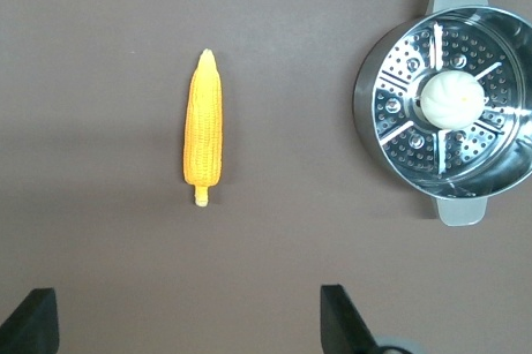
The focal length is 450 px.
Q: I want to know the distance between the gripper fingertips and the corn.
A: ~41.1 centimeters
